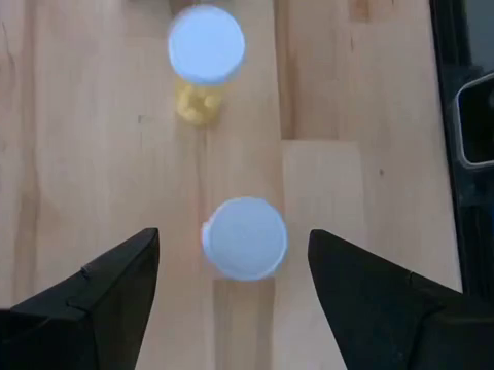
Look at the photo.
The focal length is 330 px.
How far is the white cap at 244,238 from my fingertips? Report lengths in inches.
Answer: 0.2 inches
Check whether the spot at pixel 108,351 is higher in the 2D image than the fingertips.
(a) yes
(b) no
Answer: (b)
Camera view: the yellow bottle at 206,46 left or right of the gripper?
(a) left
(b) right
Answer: (a)
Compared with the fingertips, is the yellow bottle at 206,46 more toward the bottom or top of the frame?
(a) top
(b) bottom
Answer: (a)
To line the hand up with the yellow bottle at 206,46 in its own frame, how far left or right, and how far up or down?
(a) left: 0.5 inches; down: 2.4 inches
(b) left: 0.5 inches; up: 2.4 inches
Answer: (b)
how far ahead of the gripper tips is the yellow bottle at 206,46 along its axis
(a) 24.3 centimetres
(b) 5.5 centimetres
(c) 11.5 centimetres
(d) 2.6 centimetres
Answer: (d)
